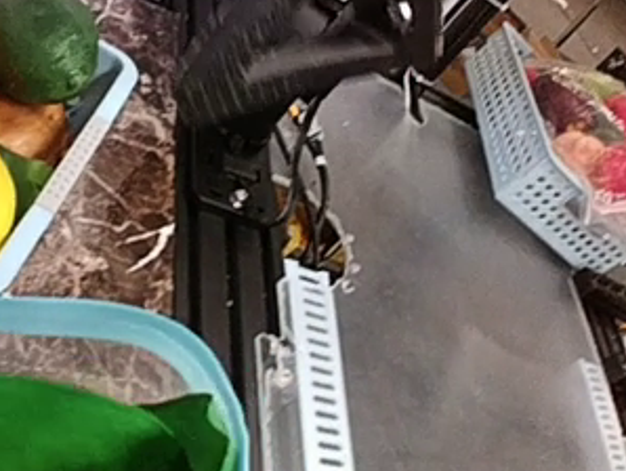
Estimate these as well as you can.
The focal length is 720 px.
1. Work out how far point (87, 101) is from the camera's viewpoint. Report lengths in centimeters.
Somewhere near 42.2 centimeters.
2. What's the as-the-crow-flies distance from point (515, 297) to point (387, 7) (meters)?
Close to 0.560 meters.
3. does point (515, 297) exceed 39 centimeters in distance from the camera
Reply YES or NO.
YES
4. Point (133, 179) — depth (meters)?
Roughly 0.480 meters from the viewpoint.
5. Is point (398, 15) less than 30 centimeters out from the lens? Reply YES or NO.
YES
